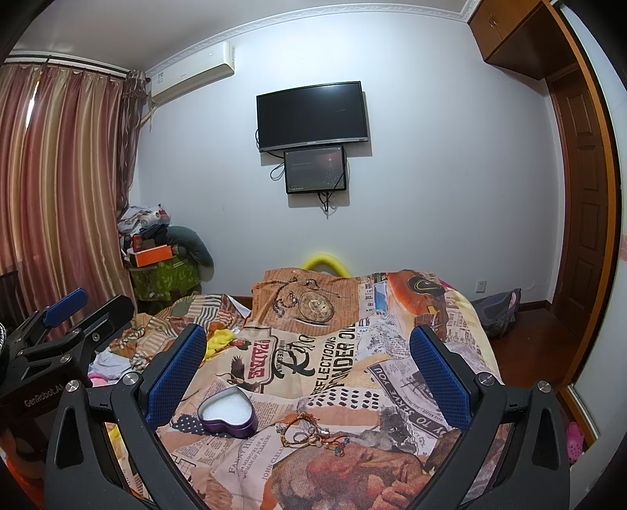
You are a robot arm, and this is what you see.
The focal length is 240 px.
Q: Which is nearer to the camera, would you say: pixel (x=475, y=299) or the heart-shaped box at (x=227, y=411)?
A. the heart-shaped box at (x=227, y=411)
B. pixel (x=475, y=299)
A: A
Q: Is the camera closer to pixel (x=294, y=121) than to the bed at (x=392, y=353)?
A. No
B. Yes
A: A
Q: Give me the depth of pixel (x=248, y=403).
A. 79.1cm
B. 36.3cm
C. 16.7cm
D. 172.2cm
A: B
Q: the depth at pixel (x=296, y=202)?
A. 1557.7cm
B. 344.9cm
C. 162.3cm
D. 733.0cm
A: C
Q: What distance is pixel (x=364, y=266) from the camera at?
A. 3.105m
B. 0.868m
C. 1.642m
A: C
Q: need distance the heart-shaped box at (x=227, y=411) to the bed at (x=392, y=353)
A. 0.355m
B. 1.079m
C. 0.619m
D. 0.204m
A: A
